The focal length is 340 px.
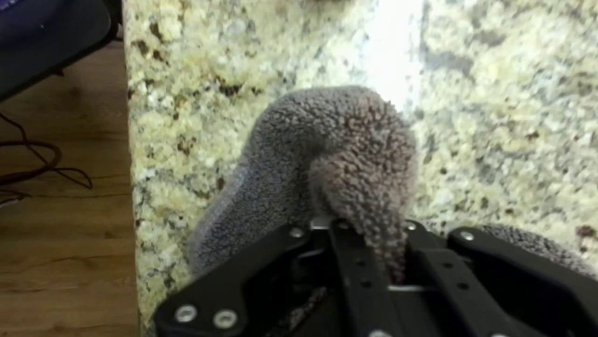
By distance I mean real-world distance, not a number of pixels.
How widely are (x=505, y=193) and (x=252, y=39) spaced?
0.564 ft

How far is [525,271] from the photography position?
0.322 feet

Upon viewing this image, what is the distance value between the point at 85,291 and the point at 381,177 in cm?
127.1

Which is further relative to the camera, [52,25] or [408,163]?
[52,25]

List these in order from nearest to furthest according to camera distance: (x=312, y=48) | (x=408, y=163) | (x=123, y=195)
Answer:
(x=408, y=163), (x=312, y=48), (x=123, y=195)

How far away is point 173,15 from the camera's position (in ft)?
0.616

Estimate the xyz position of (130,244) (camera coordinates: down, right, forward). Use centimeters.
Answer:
(23.4, -53.4, 108.5)

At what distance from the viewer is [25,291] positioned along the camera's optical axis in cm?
110.4

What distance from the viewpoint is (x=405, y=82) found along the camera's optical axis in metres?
0.195

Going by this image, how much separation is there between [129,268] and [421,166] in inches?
44.40

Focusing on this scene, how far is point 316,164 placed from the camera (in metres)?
0.140

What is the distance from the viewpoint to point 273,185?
0.152 meters

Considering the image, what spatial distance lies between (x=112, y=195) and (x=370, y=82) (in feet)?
3.539

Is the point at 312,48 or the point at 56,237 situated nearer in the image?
the point at 312,48

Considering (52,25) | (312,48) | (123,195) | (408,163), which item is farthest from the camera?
(123,195)

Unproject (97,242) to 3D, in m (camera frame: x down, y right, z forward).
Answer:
(0.228, -0.637, 1.085)

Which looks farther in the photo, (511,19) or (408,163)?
(511,19)

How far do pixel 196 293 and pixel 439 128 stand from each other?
0.164 meters

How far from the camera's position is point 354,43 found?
19.2 cm

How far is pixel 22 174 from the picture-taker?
105.0 cm

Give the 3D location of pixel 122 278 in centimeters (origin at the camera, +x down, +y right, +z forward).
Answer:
(34.5, -56.5, 109.8)

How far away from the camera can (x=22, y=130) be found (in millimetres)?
1028
